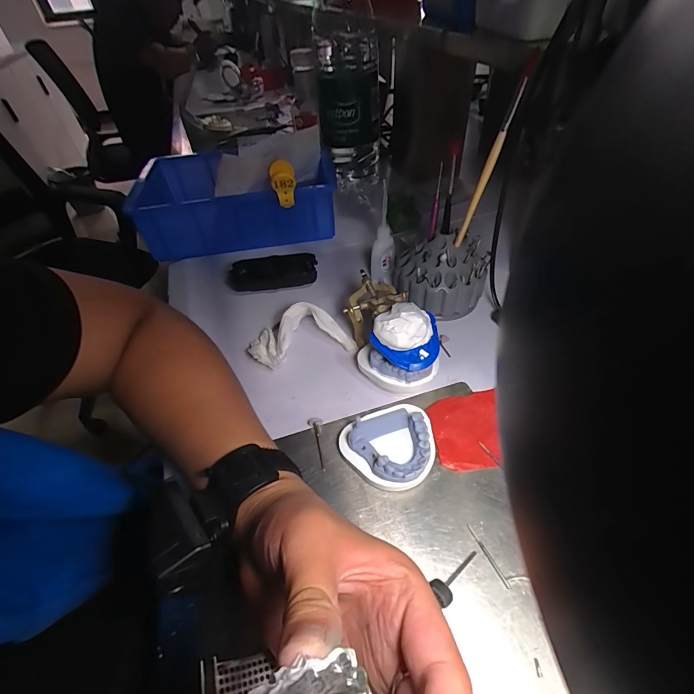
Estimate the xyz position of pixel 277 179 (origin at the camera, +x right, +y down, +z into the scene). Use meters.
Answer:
(-0.090, -0.218, 0.472)

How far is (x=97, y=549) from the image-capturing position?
0.28 m

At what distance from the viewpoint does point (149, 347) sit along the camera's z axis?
0.29m

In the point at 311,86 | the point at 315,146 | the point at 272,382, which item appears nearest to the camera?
the point at 272,382

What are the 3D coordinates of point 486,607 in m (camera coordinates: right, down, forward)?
(0.091, 0.170, 0.237)

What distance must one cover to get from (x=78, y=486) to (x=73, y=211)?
8.379ft

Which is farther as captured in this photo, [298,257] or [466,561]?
[298,257]

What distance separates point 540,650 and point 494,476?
10.9 centimetres

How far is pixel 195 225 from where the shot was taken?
1.701ft

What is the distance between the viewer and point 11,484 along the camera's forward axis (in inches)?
8.32

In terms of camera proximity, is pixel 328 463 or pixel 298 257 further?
pixel 298 257

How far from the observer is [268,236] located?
1.795 feet

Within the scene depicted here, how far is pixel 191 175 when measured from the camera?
2.035 ft

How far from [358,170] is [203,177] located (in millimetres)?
270

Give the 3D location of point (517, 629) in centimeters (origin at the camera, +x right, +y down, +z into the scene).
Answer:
(10.7, 17.8, 22.8)

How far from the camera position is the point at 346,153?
62.9 cm

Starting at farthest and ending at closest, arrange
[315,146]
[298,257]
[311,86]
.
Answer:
[311,86], [315,146], [298,257]

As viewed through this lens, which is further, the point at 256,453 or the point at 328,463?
the point at 328,463

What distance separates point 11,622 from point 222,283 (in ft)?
1.27

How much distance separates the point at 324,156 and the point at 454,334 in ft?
1.23

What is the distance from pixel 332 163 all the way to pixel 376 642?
667 millimetres

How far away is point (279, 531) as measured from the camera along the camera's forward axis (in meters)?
0.18

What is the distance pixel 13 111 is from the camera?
1.94 meters
